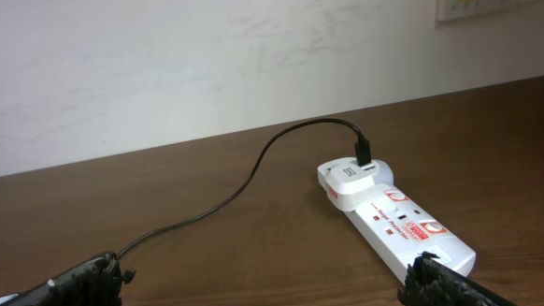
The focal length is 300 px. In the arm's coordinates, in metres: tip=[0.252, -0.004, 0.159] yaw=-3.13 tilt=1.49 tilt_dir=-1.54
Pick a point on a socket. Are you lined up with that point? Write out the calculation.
Socket: at (396, 220)
Going straight down, the gripper lands: below the picture
Gap right in the picture ≈ 0.100 m
Gap up in the picture ≈ 0.168 m
Picture right, in the arm's axes = (cos(yaw), sin(yaw)) = (cos(-3.13), sin(-3.13)) = (-1.000, -0.012)
Picture up, in the arm's axes = (-sin(yaw), cos(yaw)) = (0.012, -1.000)
Move = gap right × picture right + gap up × picture up = 0.100 × (-1.000, -0.012) + 0.168 × (0.012, -1.000) = (-0.098, -0.169) m
New position = tip + move = (0.252, -0.004) + (-0.098, -0.169) = (0.154, -0.173) m
Length of the move = √((-0.098)² + (-0.169)²) = 0.195 m
Lined up (within 0.02 m)? 0.195 ≥ 0.02, so no
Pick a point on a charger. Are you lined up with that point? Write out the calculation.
Charger: at (356, 173)
Going straight down, the gripper lands: below the picture
Gap right in the picture ≈ 0.073 m
Gap up in the picture ≈ 0.215 m
Picture right, in the arm's axes = (cos(yaw), sin(yaw)) = (cos(-3.13), sin(-3.13)) = (-1.000, -0.012)
Picture up, in the arm's axes = (-sin(yaw), cos(yaw)) = (0.012, -1.000)
Move = gap right × picture right + gap up × picture up = 0.073 × (-1.000, -0.012) + 0.215 × (0.012, -1.000) = (-0.070, -0.216) m
New position = tip + move = (0.252, -0.004) + (-0.070, -0.216) = (0.182, -0.220) m
Length of the move = √((-0.070)² + (-0.216)²) = 0.227 m
Lined up (within 0.02 m)? 0.227 ≥ 0.02, so no
